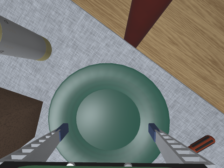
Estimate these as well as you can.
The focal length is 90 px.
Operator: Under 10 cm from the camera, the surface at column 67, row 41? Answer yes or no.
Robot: No.
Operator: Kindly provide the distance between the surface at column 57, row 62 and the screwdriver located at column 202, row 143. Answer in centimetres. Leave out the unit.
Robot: 33.1
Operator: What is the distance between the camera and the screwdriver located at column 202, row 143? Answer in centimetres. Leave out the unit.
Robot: 17.8
